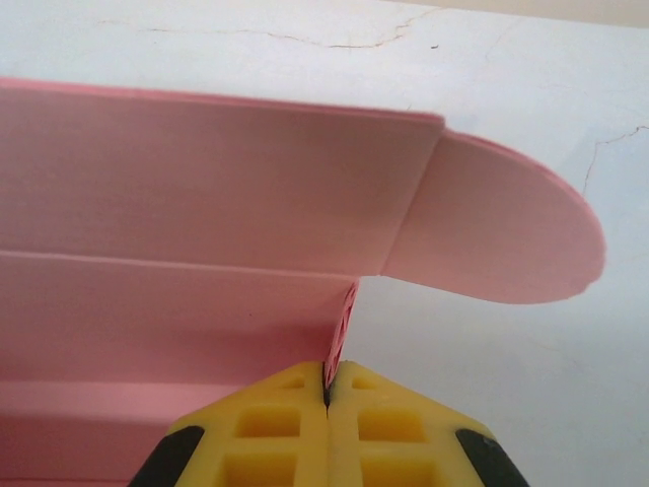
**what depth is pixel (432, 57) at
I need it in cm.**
29.3 cm

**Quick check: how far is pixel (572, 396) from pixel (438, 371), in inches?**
2.4 in

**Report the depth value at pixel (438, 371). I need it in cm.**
18.2 cm

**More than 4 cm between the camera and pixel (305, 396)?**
yep

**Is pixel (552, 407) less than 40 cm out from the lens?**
yep

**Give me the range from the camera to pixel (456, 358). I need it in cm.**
18.6 cm

